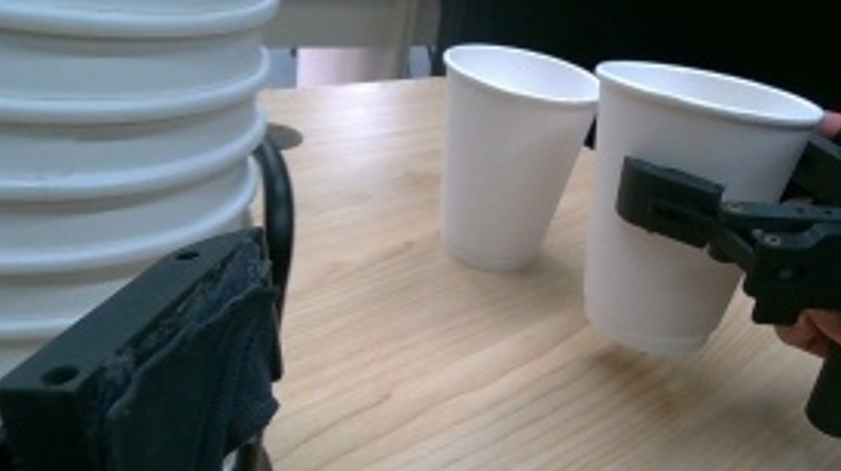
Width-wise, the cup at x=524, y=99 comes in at 6.9 centimetres.
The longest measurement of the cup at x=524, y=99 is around 12.8 centimetres.
